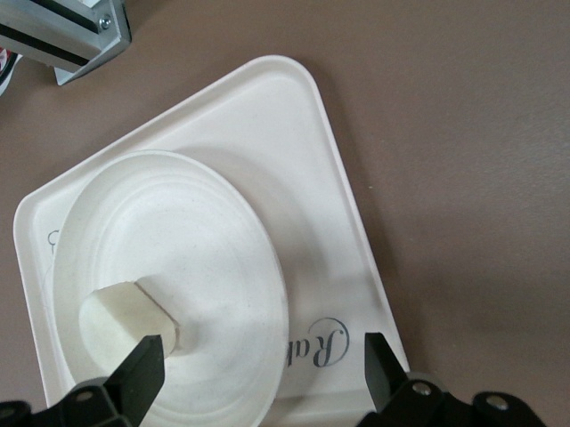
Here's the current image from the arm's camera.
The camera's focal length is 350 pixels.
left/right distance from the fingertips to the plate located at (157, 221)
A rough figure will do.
Left by 3 inches
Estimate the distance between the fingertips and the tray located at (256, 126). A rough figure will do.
5 inches
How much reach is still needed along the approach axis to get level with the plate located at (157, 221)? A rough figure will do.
4 inches
